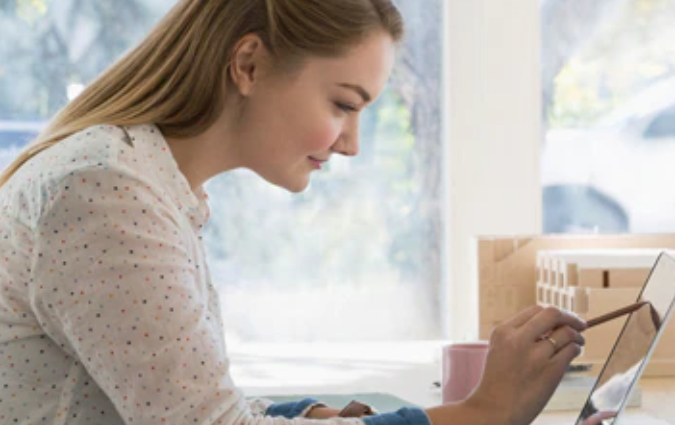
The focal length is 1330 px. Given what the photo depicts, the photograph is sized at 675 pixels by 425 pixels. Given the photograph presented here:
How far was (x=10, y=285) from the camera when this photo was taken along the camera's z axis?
113cm

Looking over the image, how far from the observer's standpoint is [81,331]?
104 cm

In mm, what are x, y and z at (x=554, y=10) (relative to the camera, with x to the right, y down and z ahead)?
(467, -434, 2887)

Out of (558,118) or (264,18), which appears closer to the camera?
(264,18)

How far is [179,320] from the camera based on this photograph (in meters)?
1.02

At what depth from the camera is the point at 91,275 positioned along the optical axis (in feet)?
3.41

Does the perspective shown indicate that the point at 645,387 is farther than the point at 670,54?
No

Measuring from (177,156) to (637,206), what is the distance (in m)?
1.79

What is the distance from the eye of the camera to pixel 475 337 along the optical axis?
84.7 inches

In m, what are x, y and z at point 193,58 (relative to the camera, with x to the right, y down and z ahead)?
(-0.14, -0.15, 1.28)

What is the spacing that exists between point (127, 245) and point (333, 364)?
1.83 m

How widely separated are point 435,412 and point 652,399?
0.63 m

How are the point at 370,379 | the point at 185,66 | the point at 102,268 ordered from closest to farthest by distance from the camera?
1. the point at 102,268
2. the point at 185,66
3. the point at 370,379

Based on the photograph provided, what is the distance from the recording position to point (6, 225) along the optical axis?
114 cm

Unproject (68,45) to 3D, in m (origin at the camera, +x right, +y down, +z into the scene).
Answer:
(-0.57, -0.36, 2.82)

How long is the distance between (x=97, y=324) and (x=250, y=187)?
5.96ft

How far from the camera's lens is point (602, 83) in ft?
9.49

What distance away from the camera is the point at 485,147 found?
9.41 feet

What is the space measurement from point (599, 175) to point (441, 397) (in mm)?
1288

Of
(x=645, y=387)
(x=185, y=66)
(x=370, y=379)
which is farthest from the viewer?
(x=370, y=379)

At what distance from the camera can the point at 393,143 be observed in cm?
289

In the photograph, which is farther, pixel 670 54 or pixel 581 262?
pixel 670 54

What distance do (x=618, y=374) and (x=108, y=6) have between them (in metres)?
1.89
